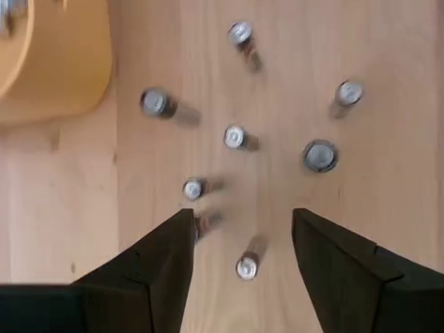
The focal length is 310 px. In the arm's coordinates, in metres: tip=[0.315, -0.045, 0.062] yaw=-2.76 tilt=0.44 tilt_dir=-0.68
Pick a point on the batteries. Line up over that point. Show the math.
Batteries: at (236, 137)
Spot straight below the gripper: (262, 208)
Offset right in the picture ~ -0.008 m
Offset up in the picture ~ 0.036 m
Picture right, in the arm's axes = (cos(yaw), sin(yaw)) = (cos(-2.76), sin(-2.76)) = (-0.928, -0.372)
Picture up, in the arm's axes = (-sin(yaw), cos(yaw)) = (0.372, -0.928)
Move = offset right * picture right + offset up * picture up = -0.008 * (-0.928, -0.372) + 0.036 * (0.372, -0.928) = (0.021, -0.030) m
Goal = tip + move = (0.315, -0.045) + (0.021, -0.030) = (0.336, -0.075) m
Distance to move = sqrt(0.021**2 + (-0.030)**2) = 0.037 m
Lined up before moving (within 0.02 m)? 0.037 >= 0.02, so no
